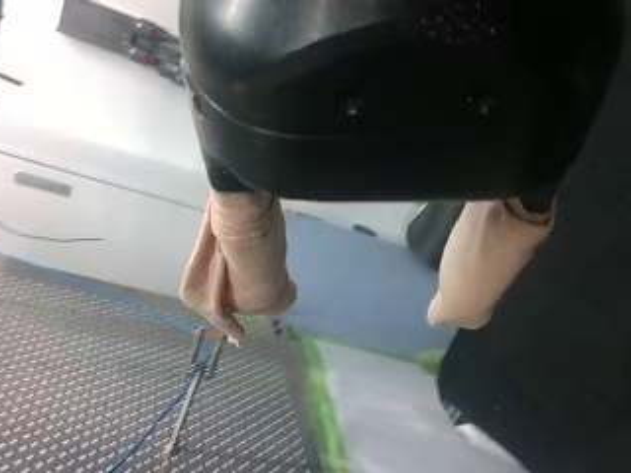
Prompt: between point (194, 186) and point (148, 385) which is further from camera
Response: point (194, 186)

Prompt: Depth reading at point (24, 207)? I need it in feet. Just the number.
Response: 4.5

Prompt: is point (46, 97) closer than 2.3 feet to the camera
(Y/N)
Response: N.

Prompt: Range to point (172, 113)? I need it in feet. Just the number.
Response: 5.2

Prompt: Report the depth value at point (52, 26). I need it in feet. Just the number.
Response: 4.8

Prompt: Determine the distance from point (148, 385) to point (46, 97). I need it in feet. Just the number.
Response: 3.2

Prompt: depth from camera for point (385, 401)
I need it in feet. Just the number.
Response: 3.3

